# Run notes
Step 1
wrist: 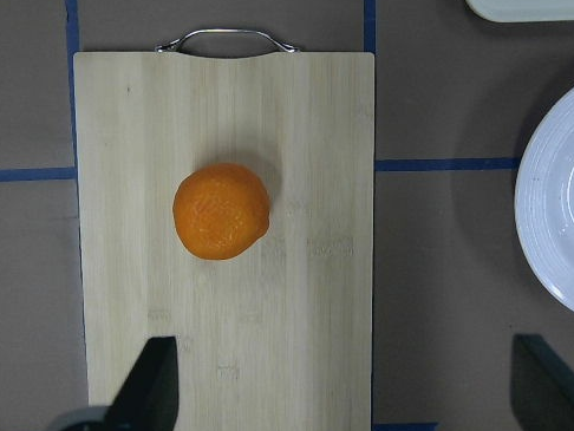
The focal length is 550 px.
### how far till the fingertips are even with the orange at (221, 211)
9.0 in

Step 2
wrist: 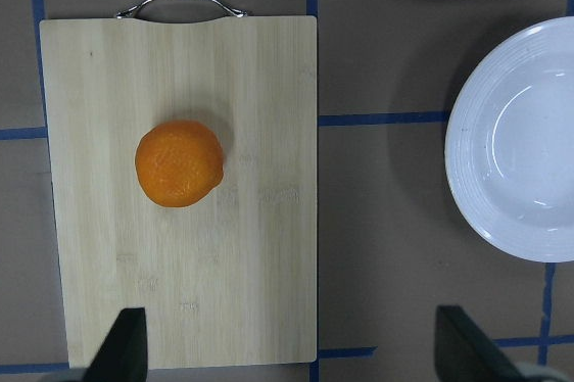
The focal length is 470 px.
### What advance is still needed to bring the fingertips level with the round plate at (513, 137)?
11.5 in

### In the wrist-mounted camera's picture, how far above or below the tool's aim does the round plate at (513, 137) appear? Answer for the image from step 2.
Up: 1.5 in

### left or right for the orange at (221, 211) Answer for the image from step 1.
Left

